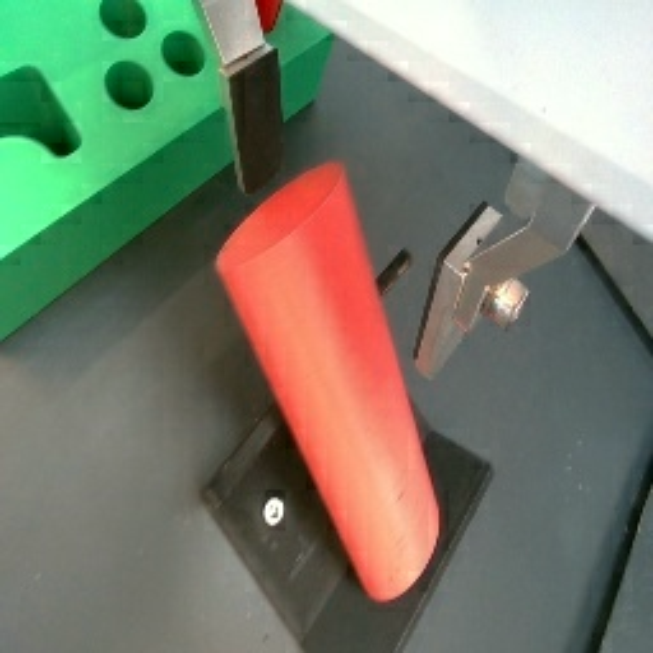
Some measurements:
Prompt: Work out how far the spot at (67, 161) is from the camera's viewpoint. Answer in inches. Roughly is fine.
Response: 7in

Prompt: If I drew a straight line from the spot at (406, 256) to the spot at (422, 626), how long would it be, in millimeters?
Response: 160mm

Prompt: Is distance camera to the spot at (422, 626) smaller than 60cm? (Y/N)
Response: Y

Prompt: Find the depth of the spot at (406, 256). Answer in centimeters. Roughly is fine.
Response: 19cm

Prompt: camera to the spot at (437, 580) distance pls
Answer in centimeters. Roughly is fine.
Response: 20cm

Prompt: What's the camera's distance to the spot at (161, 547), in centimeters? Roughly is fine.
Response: 20cm

